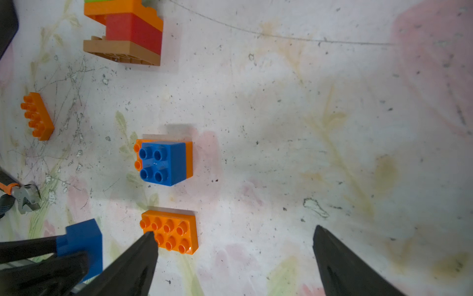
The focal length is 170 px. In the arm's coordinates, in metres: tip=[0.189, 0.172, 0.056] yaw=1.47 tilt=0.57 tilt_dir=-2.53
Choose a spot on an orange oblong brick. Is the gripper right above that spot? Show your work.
Orange oblong brick: at (178, 241)
Going straight down, the gripper lands at: (256, 208)
Error right in the picture ~ -0.075 m
Error up in the picture ~ -0.040 m
Picture right, in the arm's axes = (cos(yaw), sin(yaw)) = (cos(1.47), sin(1.47)) = (0.101, 0.995)
Picture up, in the arm's axes = (-sin(yaw), cos(yaw)) = (-0.995, 0.101)
Move = error right * picture right + error up * picture up = -0.075 * (0.101, 0.995) + (-0.040) * (-0.995, 0.101) = (0.032, -0.079) m
Goal = tip + move = (0.189, 0.172) + (0.032, -0.079) = (0.221, 0.093) m
Length of the move = sqrt(0.032**2 + (-0.079)**2) = 0.085 m
Lined up (within 0.02 m)? 0.085 >= 0.02, so no
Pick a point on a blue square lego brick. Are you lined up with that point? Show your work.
Blue square lego brick: at (161, 154)
Going straight down, the gripper lands at: (256, 208)
Error right in the picture ~ -0.066 m
Error up in the picture ~ 0.042 m
Picture right, in the arm's axes = (cos(yaw), sin(yaw)) = (cos(1.47), sin(1.47)) = (0.101, 0.995)
Picture up, in the arm's axes = (-sin(yaw), cos(yaw)) = (-0.995, 0.101)
Move = error right * picture right + error up * picture up = -0.066 * (0.101, 0.995) + 0.042 * (-0.995, 0.101) = (-0.048, -0.061) m
Goal = tip + move = (0.189, 0.172) + (-0.048, -0.061) = (0.141, 0.111) m
Length of the move = sqrt((-0.048)**2 + (-0.061)**2) = 0.078 m
Lined up (within 0.02 m)? 0.078 >= 0.02, so no
